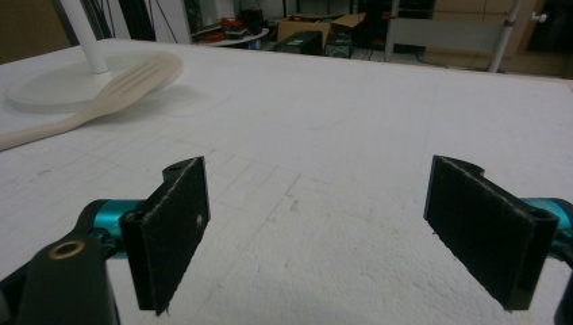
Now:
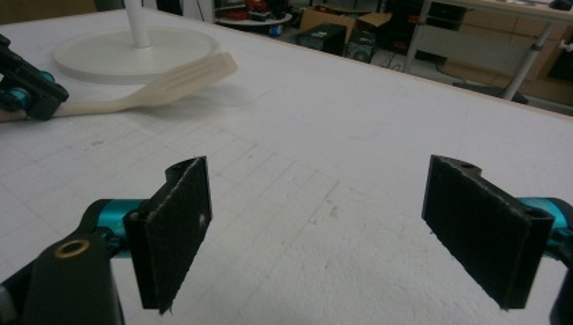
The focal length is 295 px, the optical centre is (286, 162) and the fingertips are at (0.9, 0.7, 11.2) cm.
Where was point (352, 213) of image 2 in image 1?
[314, 204]
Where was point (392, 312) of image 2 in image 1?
[359, 305]
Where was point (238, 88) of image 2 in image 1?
[199, 98]
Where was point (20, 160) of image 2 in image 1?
out of view
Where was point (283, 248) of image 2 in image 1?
[237, 252]
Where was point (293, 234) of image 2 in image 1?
[250, 236]
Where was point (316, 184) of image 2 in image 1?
[276, 180]
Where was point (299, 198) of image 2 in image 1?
[257, 197]
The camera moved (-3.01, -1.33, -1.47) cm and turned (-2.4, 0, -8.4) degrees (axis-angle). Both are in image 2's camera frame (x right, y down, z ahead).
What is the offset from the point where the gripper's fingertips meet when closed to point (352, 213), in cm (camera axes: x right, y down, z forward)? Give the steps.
Same point in image 1: (314, 204)
Lens distortion: small
Without the rotation = (314, 204) rotated by (2.4, 0, 8.4) degrees = (308, 195)
Parallax in x = 308 - 352 = -44 px
Pixels from centre = 308 - 286 = 22 px
Depth = (focal length * move right - pixels from centre * move ahead) / parallax = (295 * (-3.01) - 22 * (-1.47)) / (-44) = (-887.95 - (-32.34)) / (-44) = -855.61 / (-44) = 19.4 cm
Right of the camera = (x - centre x) * depth / focal length = (352 - 286) * 19.4 / 295 = 4.3 cm
Down from the camera = (y - centre y) * depth / focal length = (213 - 162) * 19.4 / 295 = 3.4 cm
Offset = (right, down, depth) - fingertips = (4.3, 3.4, 19.4) - (0.9, 0.7, 11.2) = (3.4, 2.7, 8.2) cm
Between the fingers? no
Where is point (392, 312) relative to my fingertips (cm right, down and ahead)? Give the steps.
Same point in image 1: (359, 305)
Lens distortion: small
Without the rotation = (359, 305) rotated by (2.4, 0, 8.4) degrees = (337, 299)
Parallax in x = 337 - 392 = -55 px
Pixels from centre = 337 - 286 = 51 px
Depth = (focal length * move right - pixels from centre * move ahead) / parallax = (295 * (-3.01) - 51 * (-1.47)) / (-55) = (-887.95 - (-74.97)) / (-55) = -812.98 / (-55) = 14.8 cm
Right of the camera = (x - centre x) * depth / focal length = (392 - 286) * 14.8 / 295 = 5.3 cm
Down from the camera = (y - centre y) * depth / focal length = (312 - 162) * 14.8 / 295 = 7.5 cm
Offset = (right, down, depth) - fingertips = (5.3, 7.5, 14.8) - (0.9, 0.7, 11.2) = (4.4, 6.8, 3.6) cm
Between the fingers? no
